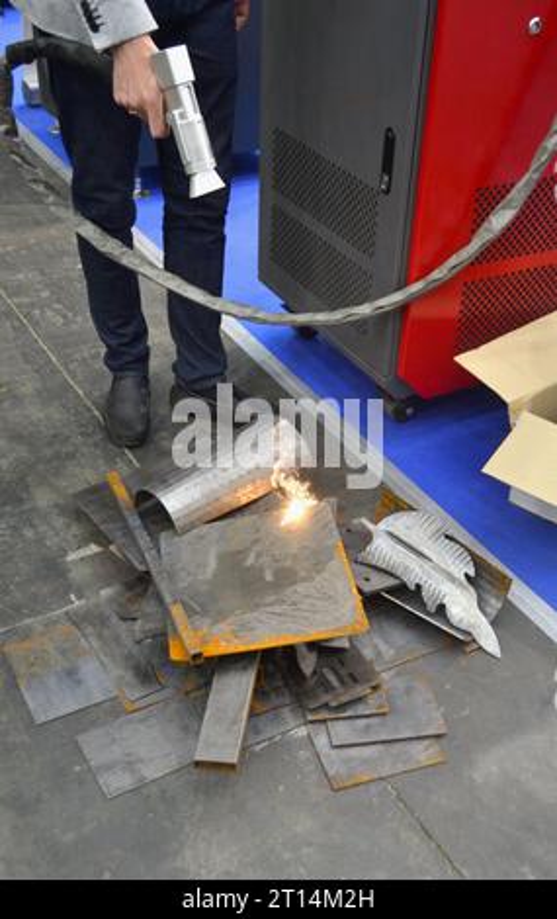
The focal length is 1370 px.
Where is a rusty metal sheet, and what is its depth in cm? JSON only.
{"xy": [262, 583], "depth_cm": 240.1}
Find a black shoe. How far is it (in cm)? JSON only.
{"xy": [204, 395], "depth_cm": 291.0}
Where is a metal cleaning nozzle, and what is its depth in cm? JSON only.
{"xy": [186, 120], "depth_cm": 227.3}
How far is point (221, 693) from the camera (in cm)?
227.7
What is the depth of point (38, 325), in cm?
326.6
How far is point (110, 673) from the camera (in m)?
2.368
